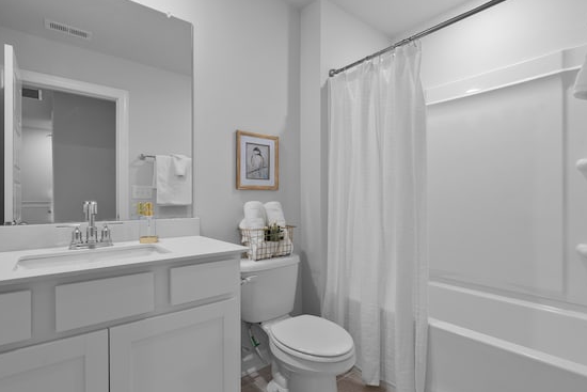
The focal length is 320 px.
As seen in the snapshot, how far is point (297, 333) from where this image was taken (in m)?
1.60

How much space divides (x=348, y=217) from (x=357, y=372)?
99 cm

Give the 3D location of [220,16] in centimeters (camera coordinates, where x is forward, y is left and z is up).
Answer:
(197, 44, 110)

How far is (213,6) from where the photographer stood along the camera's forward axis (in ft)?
6.38

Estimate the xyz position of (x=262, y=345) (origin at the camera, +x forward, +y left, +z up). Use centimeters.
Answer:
(209, 20, -99)

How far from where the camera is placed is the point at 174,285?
3.90ft

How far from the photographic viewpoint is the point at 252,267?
1741mm

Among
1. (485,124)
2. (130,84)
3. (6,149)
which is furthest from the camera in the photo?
(485,124)

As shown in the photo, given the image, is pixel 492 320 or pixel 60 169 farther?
pixel 492 320

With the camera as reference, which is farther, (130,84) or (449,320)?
(449,320)

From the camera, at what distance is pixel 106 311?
3.50 feet

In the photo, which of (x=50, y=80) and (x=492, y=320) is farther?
(x=492, y=320)

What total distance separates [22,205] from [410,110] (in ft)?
6.15

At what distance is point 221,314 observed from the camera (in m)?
1.31

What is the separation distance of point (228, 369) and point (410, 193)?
121 centimetres

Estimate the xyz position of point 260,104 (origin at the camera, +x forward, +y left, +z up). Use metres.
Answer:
(2.15, 0.21, 0.62)

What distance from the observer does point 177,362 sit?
1.21m

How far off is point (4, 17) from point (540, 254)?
2.96 meters

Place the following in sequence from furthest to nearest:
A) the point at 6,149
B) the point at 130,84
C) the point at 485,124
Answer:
the point at 485,124
the point at 130,84
the point at 6,149

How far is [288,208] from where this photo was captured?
229 cm

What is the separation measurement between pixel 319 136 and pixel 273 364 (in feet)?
4.89

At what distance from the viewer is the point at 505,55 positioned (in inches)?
80.3

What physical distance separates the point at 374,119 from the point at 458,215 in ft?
3.32
